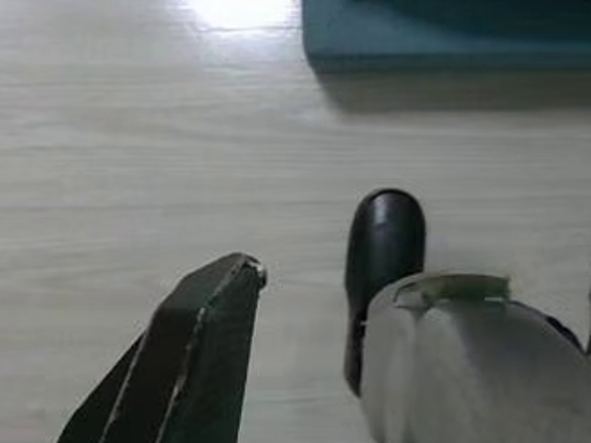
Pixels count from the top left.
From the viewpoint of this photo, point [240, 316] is 0.104 m away.
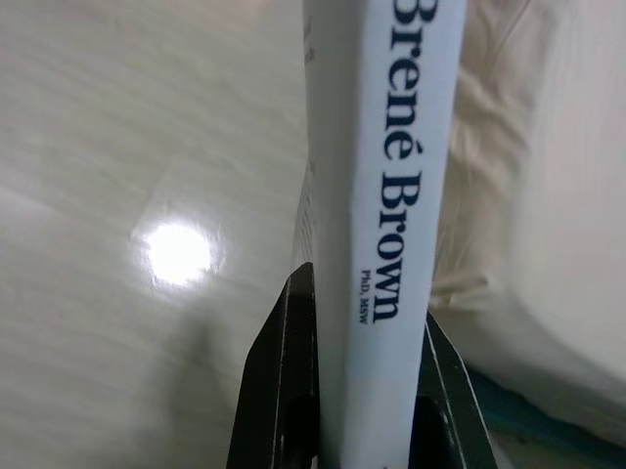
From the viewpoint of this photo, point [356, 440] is 0.060 m away.
